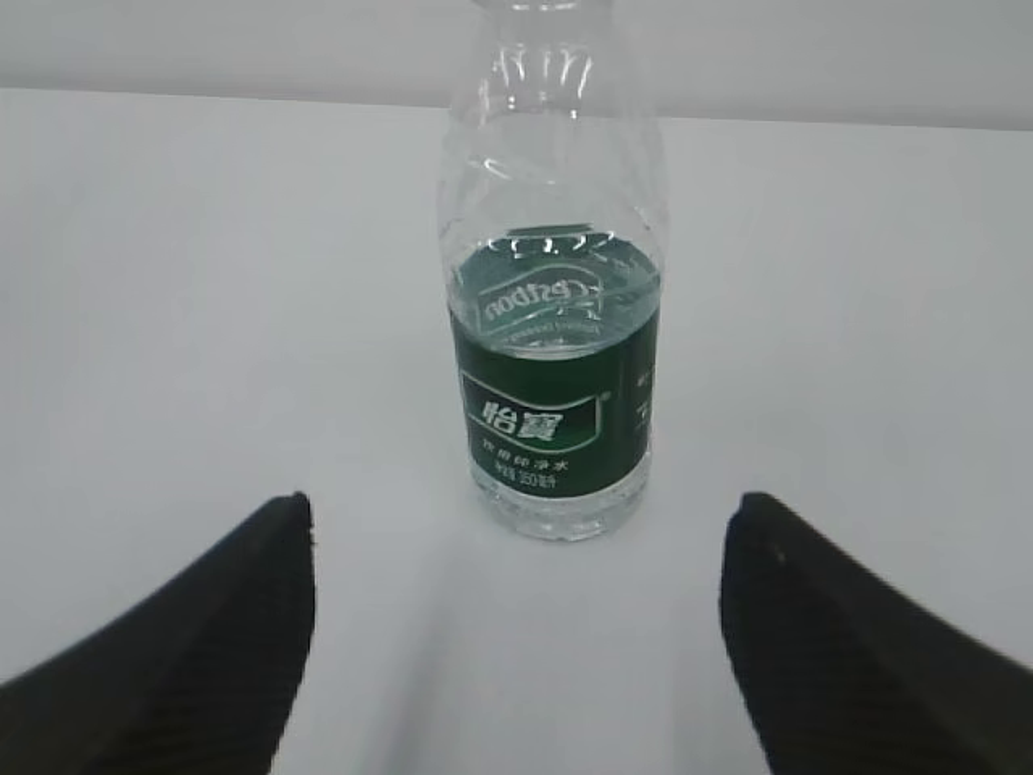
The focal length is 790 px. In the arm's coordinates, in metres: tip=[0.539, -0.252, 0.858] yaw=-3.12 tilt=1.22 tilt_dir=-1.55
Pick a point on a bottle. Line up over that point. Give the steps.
Bottle: at (549, 339)
Where the gripper would land: (508, 764)
Gap right in the picture ~ 0.010 m
Gap up in the picture ~ 0.071 m
Picture right, in the arm's axes = (cos(yaw), sin(yaw)) = (cos(-3.12), sin(-3.12)) = (-1.000, -0.022)
Picture up, in the arm's axes = (-sin(yaw), cos(yaw)) = (0.022, -1.000)
Move = gap right * picture right + gap up * picture up = 0.010 * (-1.000, -0.022) + 0.071 * (0.022, -1.000) = (-0.008, -0.071) m
Target = tip + move = (0.539, -0.252) + (-0.008, -0.071) = (0.531, -0.323) m
Length of the move = sqrt((-0.008)**2 + (-0.071)**2) = 0.071 m
Lined up before moving (within 0.02 m)? 0.071 >= 0.02, so no
